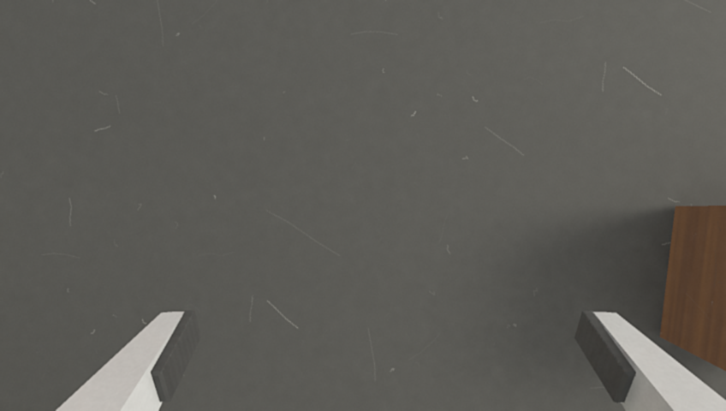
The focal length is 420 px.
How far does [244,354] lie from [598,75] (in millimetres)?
195

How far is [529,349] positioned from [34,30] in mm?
274

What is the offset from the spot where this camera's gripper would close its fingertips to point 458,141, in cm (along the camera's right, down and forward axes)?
(3.6, -5.1, 9.7)

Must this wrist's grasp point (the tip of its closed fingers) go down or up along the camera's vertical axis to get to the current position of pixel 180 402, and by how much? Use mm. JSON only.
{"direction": "down", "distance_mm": 68}

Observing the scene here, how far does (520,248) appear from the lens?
178mm

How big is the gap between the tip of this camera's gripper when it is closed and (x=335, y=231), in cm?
10.5

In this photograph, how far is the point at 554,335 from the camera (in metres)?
0.176

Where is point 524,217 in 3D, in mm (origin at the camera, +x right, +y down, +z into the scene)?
(68, 5, 178)

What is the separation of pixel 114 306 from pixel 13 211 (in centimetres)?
7.0

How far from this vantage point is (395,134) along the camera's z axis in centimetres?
18.5

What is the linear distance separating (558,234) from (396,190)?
0.070 metres

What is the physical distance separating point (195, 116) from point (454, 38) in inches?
4.79

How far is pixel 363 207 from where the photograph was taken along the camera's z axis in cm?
18.6

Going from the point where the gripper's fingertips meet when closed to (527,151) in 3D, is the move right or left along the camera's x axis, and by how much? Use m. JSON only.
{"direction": "right", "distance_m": 0.065}

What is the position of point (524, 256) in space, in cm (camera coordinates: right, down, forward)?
(6.8, 2.1, 17.8)

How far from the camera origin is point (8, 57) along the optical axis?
207 mm

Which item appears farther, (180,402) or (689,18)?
(180,402)

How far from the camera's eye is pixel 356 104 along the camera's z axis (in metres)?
0.187

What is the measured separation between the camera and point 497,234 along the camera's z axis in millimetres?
179

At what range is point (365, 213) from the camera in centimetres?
18.6

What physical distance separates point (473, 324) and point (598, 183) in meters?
0.078

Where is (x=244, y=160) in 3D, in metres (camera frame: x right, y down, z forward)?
(-0.054, -0.021, 0.193)

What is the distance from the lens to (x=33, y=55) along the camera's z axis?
0.206 m
